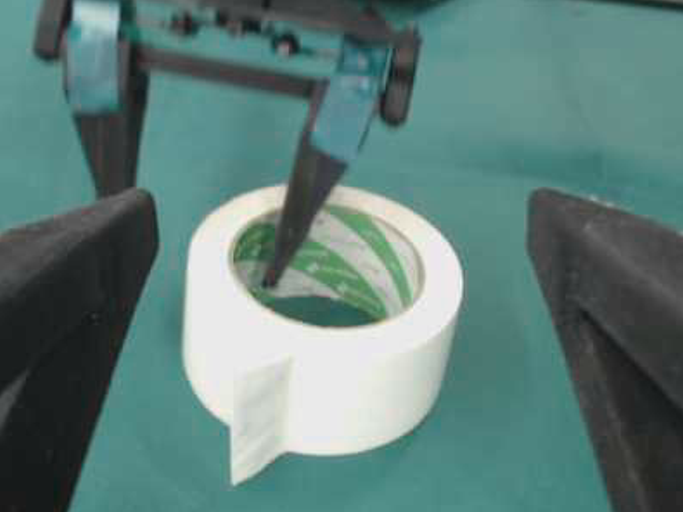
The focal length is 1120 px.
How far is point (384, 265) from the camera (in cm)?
46.7
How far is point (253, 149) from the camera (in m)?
0.58
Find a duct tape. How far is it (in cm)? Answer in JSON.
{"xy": [325, 362], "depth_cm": 38.6}
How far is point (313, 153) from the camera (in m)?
0.42
